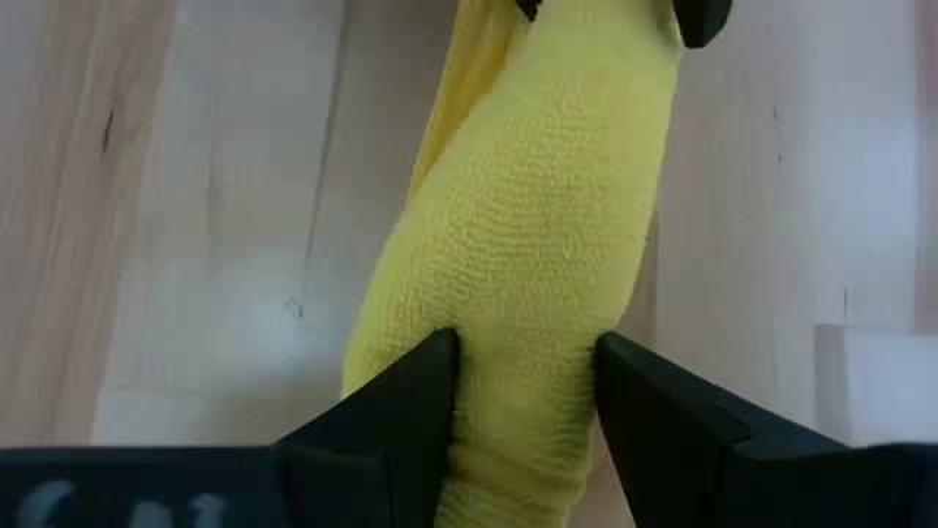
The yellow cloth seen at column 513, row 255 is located 2.7 cm from the end effector's fingertips.
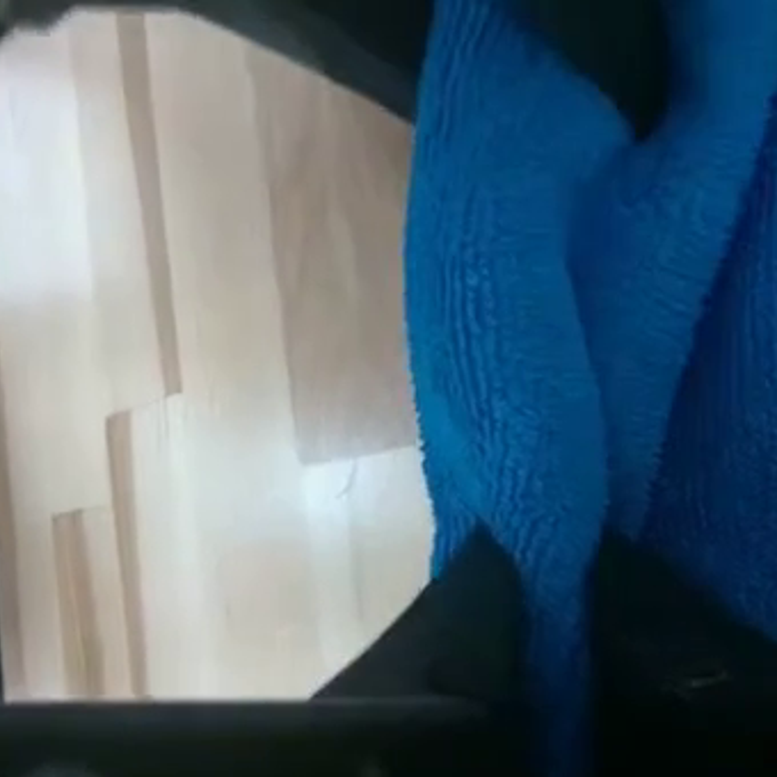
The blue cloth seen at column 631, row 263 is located 4.2 cm from the end effector's fingertips.
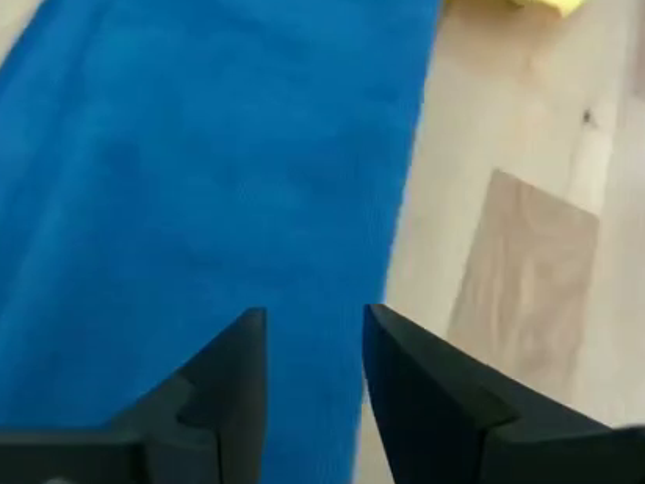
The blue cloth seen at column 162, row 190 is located 9.3 cm from the end effector's fingertips.
